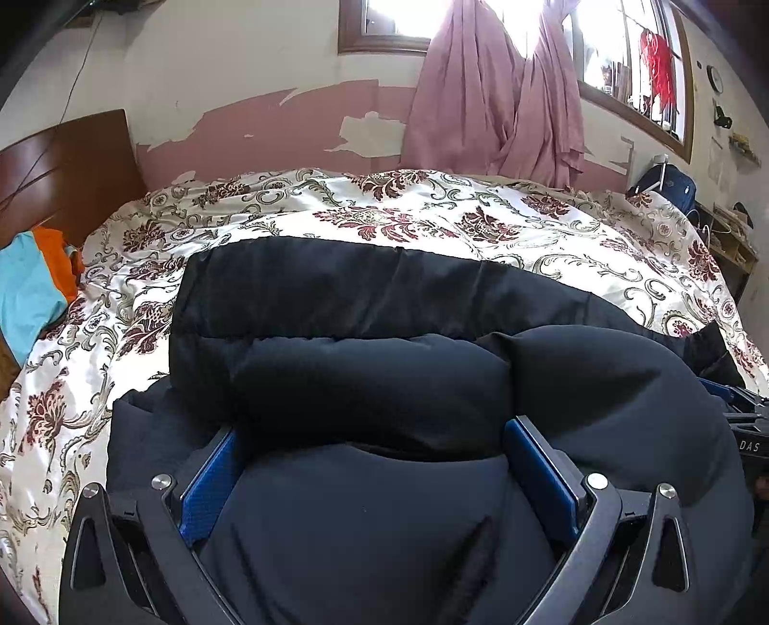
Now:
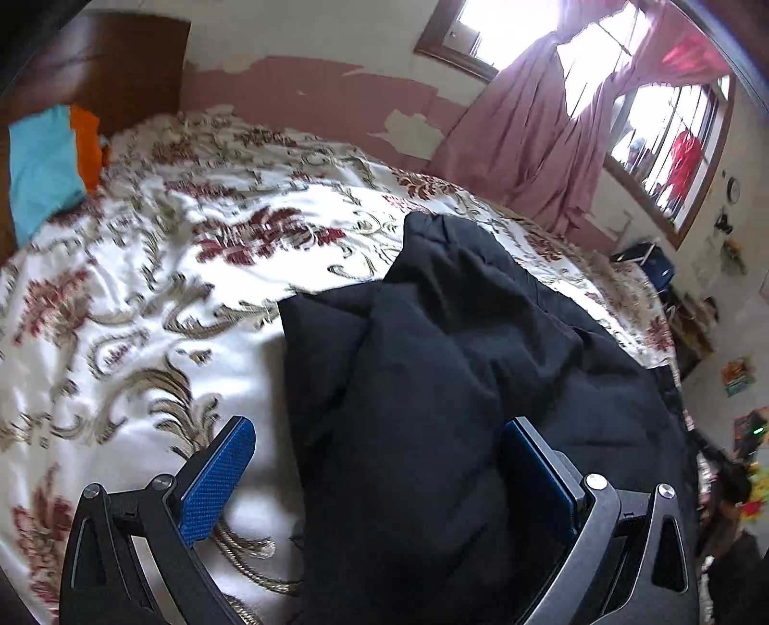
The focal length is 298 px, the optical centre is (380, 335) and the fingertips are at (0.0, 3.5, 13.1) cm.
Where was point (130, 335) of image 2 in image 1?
[89, 433]
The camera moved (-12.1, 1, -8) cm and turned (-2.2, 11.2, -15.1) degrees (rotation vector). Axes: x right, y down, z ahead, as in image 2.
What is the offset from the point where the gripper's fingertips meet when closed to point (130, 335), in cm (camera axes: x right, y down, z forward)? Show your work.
In image 1: (89, 433)
Lens distortion: too large to triangulate
Depth ≈ 19.4 cm
Right of the camera ≈ -22.1 cm
Down from the camera ≈ 0.0 cm
From the fingertips = (right, down, depth) − fingertips = (-22.1, 0.0, 19.4) − (0.0, 3.5, 13.1) = (-22.1, -3.5, 6.3) cm
If I closed now, would that point be between the fingertips? no
